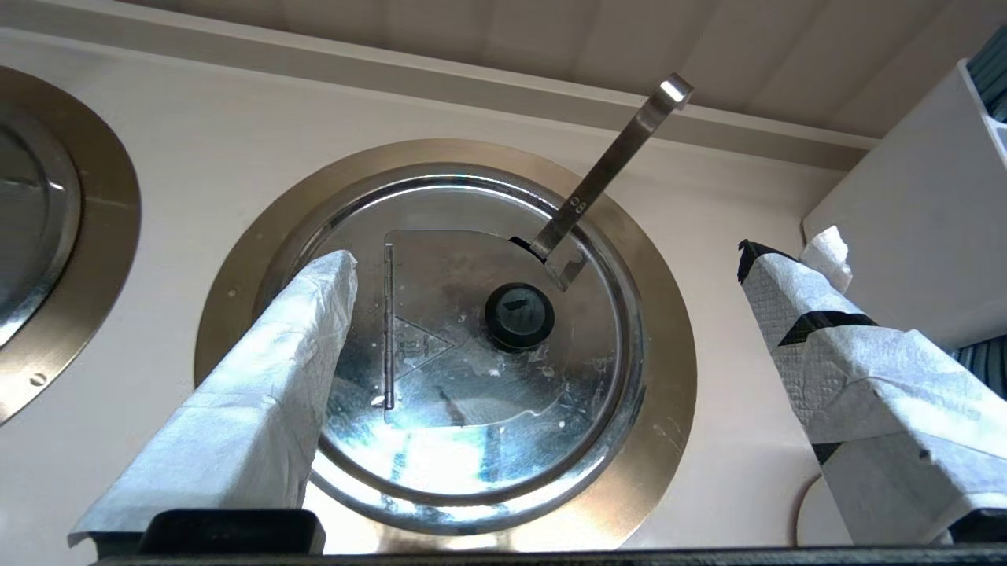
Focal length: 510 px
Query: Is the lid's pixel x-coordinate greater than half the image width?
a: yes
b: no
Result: b
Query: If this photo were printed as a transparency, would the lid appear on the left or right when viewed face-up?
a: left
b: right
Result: a
